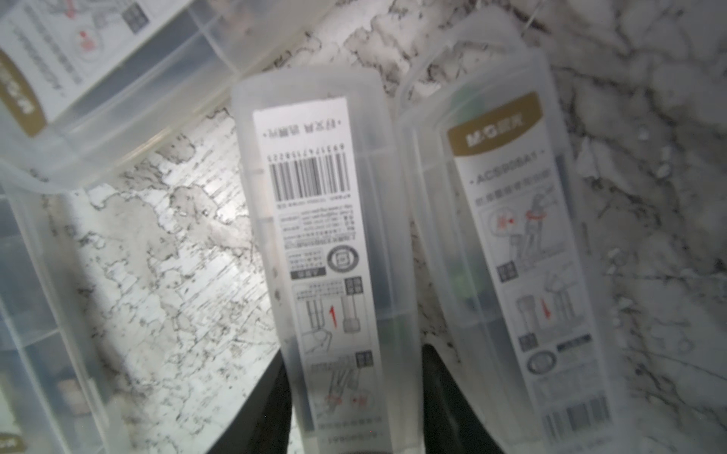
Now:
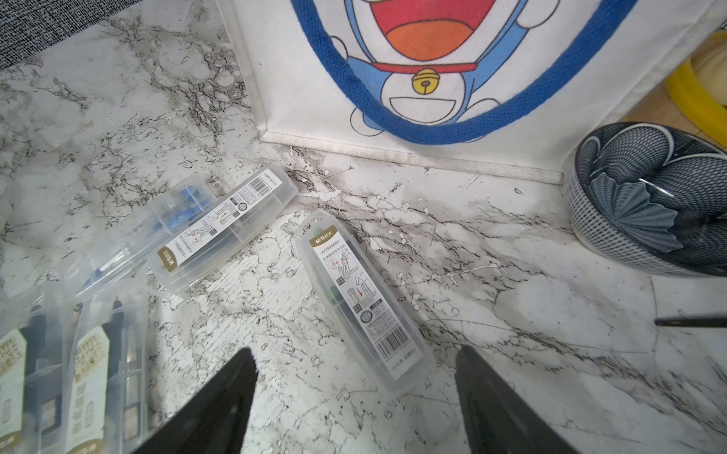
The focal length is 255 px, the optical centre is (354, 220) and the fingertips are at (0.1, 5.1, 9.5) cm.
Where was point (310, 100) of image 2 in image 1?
out of view
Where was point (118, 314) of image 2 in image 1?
out of view
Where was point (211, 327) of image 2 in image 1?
[190, 263]
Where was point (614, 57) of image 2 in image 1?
out of view
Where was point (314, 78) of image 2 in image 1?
out of view
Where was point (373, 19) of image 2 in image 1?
out of view
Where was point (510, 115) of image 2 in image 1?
out of view
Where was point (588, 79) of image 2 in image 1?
out of view
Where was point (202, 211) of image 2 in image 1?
out of view
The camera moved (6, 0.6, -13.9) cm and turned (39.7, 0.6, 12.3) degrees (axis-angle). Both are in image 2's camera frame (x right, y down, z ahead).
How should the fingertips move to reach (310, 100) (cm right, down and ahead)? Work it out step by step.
In image 1: out of view, so can't triangulate
Depth ≈ 23.3 cm
Right of the camera ≈ -4.0 cm
Down from the camera ≈ -10.2 cm
From the fingertips = (right, down, depth) − fingertips = (-4.0, -10.2, 23.3) − (0.1, 5.1, 9.5) = (-4.1, -15.3, 13.8) cm
Between the fingers? no
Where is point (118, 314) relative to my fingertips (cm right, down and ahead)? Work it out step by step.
In image 1: out of view, so can't triangulate
Depth ≈ 19.3 cm
Right of the camera ≈ -17.9 cm
Down from the camera ≈ 6.7 cm
From the fingertips = (right, down, depth) − fingertips = (-17.9, 6.7, 19.3) − (0.1, 5.1, 9.5) = (-18.0, 1.6, 9.8) cm
Between the fingers? no
